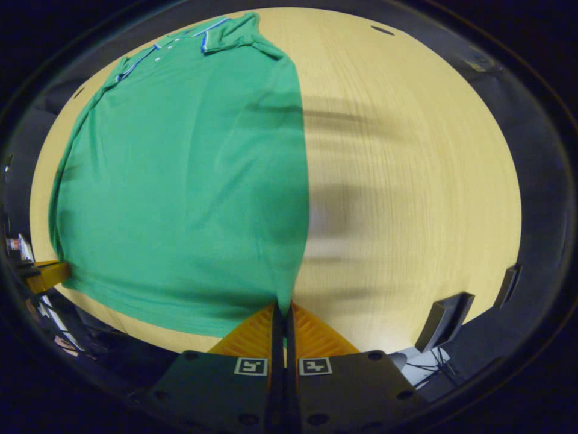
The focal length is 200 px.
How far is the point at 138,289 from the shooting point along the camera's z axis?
12.9 centimetres

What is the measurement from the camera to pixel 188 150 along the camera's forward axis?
126 mm

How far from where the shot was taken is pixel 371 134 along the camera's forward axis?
0.13 meters

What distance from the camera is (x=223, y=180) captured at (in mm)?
128

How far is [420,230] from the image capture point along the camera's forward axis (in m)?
0.13

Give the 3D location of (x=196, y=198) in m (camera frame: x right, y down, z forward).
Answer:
(-0.067, -0.016, 0.128)

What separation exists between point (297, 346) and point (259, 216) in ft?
0.31

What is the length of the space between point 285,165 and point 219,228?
6.8 cm

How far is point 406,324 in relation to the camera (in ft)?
0.43

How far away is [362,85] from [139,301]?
322mm

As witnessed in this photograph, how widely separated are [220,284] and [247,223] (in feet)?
0.19

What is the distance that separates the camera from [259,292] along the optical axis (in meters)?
0.13

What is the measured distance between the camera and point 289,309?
0.401 ft

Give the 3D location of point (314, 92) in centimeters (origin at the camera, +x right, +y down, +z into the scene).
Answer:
(2.3, -12.0, 13.1)

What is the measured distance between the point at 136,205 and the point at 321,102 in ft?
0.60

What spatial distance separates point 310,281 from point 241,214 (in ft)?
0.24

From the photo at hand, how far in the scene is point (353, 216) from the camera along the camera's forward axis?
0.13 meters

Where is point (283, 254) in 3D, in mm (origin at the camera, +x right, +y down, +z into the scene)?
(-4, 29, 130)
